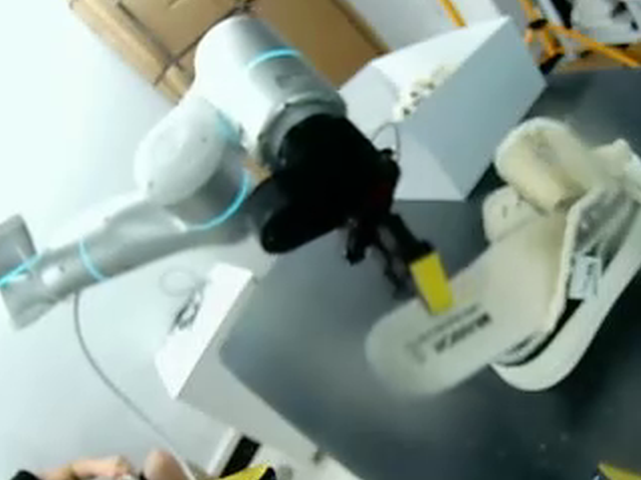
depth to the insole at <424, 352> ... 274mm
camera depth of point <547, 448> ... 252mm
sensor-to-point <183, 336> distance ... 1431mm
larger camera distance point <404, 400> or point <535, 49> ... Point <535, 49>
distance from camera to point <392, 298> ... 506mm
